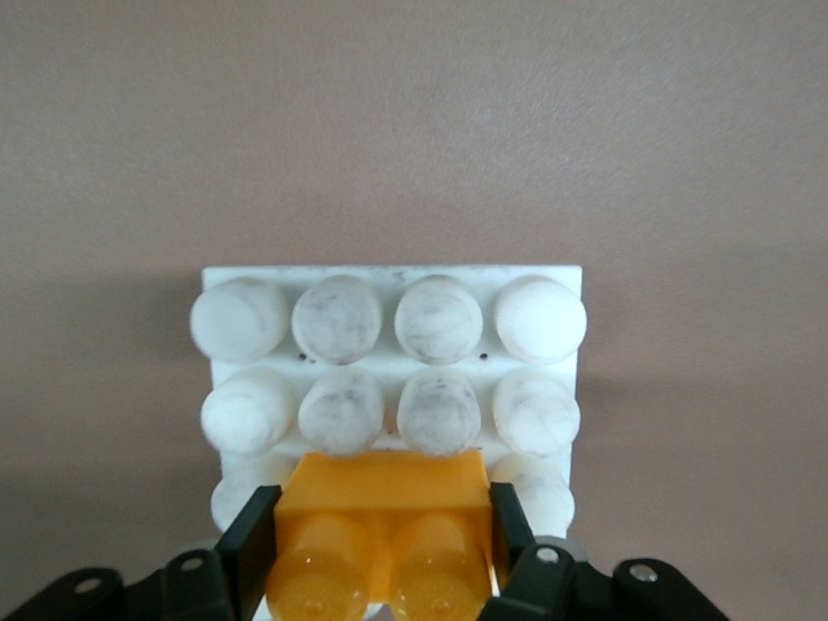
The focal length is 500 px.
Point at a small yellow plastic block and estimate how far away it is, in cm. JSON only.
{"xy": [390, 527], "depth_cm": 13.5}
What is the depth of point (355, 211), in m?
0.170
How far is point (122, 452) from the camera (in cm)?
19.1
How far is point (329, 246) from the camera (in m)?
0.173
